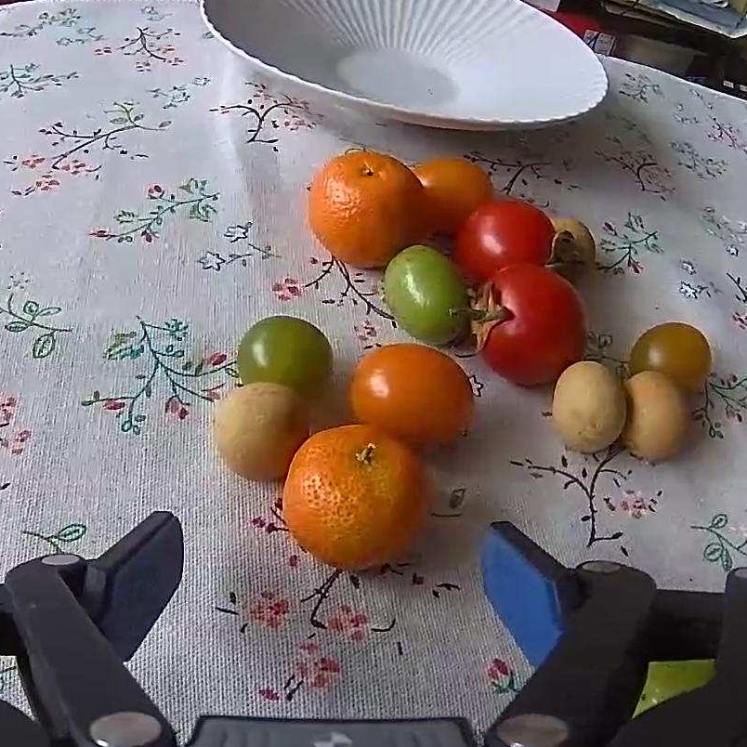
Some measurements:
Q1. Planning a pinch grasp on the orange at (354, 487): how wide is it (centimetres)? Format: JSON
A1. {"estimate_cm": 3.4}

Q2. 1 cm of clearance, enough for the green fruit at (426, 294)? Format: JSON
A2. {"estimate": false}

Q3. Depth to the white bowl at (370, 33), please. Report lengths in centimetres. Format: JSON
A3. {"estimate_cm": 36.3}

